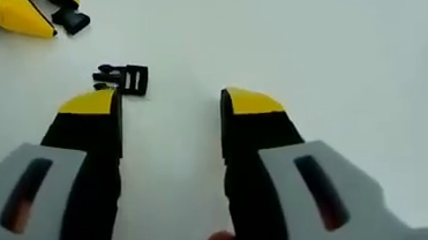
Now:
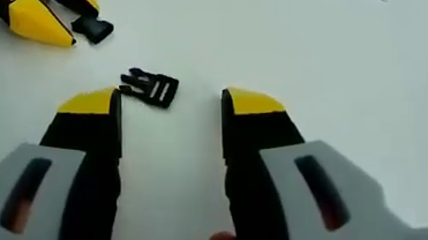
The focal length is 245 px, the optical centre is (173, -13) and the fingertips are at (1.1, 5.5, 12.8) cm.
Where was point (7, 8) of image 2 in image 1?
out of view
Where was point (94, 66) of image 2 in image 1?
[72, 57]
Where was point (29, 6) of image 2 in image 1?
[13, 1]
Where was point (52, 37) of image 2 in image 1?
[34, 29]
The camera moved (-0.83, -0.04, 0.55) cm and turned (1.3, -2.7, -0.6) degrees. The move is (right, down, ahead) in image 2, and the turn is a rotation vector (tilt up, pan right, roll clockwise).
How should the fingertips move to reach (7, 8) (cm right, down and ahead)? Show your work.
In image 1: out of view, so can't triangulate
Estimated depth ≈ 14.2 cm
Right of the camera ≈ -11.6 cm
Down from the camera ≈ 1.5 cm
Offset = (right, down, depth) − fingertips = (-11.6, 1.5, 14.2) − (1.1, 5.5, 12.8) = (-12.7, -4.0, 1.4) cm
Between the fingers? no
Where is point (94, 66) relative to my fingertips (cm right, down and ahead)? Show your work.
In image 1: (72, 57)
Lens distortion: large, but it has little effect on this depth
With the camera's turn undone = (72, 57) rotated by (-1.3, 2.7, 0.6) degrees = (84, 61)
Disparity in x = 84 − 94 = -10 px
Pixels from centre = 84 − 173 = -89 px
Depth = (focal length × move right − pixels from centre × move ahead) ÷ disparity = (245 × (-0.83) − (-89) × 0.55) ÷ (-10) = (-203.35 − (-48.95)) ÷ (-10) = -154.4 ÷ (-10) = 15.4 cm
Right of the camera ≈ -5.4 cm
Down from the camera ≈ 5.4 cm
Offset = (right, down, depth) − fingertips = (-5.4, 5.4, 15.4) − (1.1, 5.5, 12.8) = (-6.5, -0.1, 2.6) cm
Between the fingers? no
